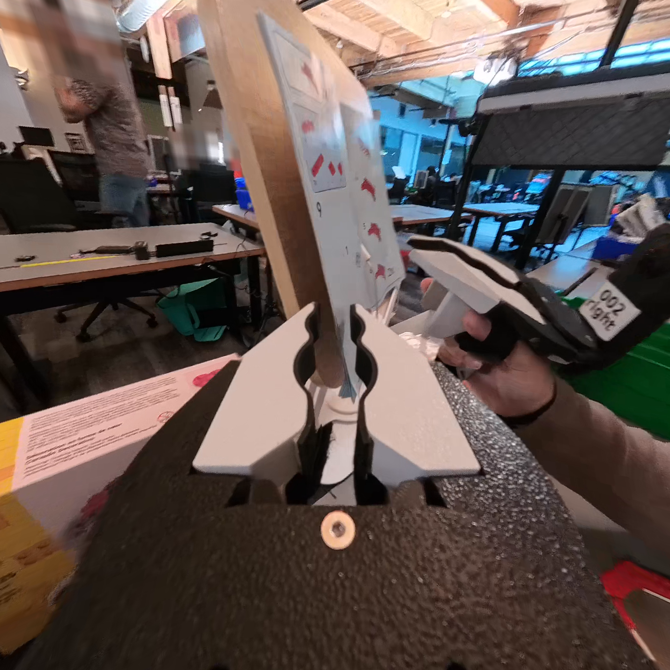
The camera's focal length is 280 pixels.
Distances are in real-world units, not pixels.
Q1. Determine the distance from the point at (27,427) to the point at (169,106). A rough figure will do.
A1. about 689 cm

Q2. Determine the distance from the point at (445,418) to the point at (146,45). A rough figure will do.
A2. about 770 cm

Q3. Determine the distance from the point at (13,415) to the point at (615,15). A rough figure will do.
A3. about 767 cm

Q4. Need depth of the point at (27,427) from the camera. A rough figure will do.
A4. about 18 cm

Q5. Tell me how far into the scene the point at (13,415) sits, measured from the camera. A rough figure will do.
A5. about 128 cm

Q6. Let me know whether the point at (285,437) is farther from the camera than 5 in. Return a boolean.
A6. false

